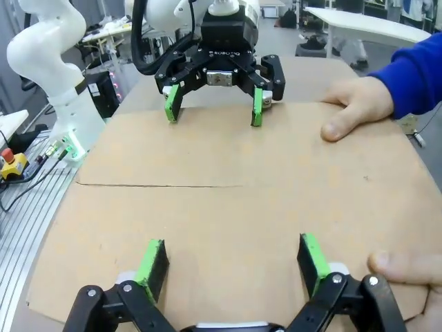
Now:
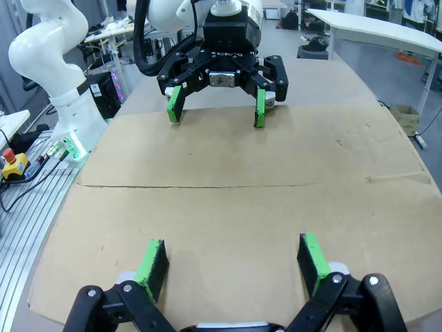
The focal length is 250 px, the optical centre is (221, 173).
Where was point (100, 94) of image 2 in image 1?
[98, 93]
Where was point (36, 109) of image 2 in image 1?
[35, 109]
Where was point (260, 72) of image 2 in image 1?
[257, 71]
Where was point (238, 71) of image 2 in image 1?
[235, 70]
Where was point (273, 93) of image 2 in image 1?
[270, 92]
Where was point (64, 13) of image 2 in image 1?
[62, 13]
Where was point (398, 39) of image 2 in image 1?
[396, 37]
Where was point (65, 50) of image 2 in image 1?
[63, 50]
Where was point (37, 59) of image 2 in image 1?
[35, 59]
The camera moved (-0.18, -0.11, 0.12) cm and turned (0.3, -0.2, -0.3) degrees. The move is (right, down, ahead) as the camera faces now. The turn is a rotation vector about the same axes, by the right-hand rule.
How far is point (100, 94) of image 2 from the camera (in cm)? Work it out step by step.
In image 1: (98, 93)
Lens distortion: too large to triangulate
Depth by eye ≈ 167.8 cm
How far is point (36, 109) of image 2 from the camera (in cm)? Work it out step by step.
In image 1: (35, 109)
Lens distortion: too large to triangulate
Depth by eye ≈ 248.6 cm
